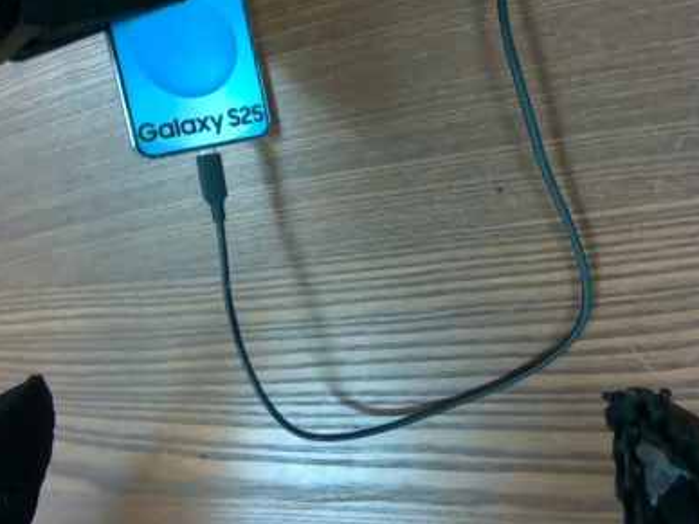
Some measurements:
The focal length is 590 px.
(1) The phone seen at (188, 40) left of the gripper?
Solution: yep
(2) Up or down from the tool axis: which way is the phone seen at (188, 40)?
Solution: up
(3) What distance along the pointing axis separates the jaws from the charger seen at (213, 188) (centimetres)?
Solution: 21.8 cm
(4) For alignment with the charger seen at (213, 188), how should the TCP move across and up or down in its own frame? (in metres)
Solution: left: 0.067 m; down: 0.054 m
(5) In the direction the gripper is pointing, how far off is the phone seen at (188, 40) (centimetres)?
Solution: 23.0 cm
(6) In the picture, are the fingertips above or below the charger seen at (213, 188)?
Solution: below
